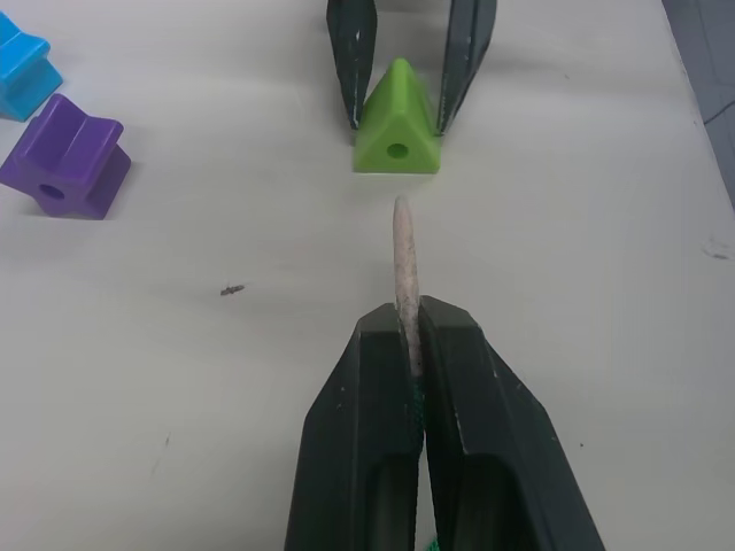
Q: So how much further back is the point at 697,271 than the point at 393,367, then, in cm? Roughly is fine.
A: 6
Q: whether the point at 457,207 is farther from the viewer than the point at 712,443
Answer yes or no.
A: yes
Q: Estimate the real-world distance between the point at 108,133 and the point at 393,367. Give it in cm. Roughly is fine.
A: 13
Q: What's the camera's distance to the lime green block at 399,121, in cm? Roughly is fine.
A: 15
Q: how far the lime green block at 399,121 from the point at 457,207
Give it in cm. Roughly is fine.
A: 3
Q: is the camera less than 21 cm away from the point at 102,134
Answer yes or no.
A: yes
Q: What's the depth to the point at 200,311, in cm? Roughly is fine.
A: 13
